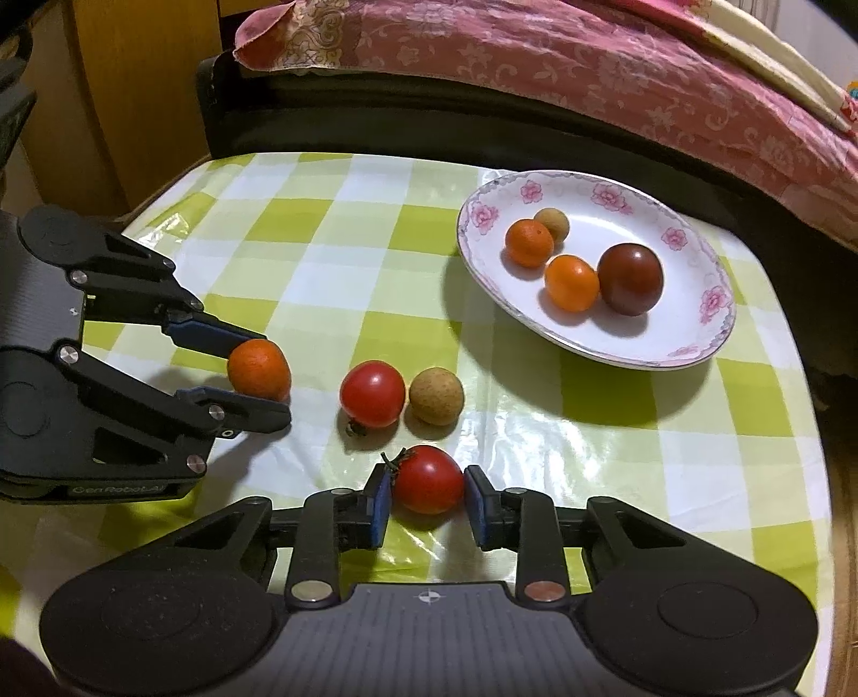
Operator: Which side edge of the frame is the pink floral cover at (x=600, y=61) closest to: left or right?
Robot: Right
Operator: Of two statements, 'the pink floral cover at (x=600, y=61) is left of the centre' and 'the pink floral cover at (x=600, y=61) is right of the centre', which is false, the first or the second?
Robot: The first
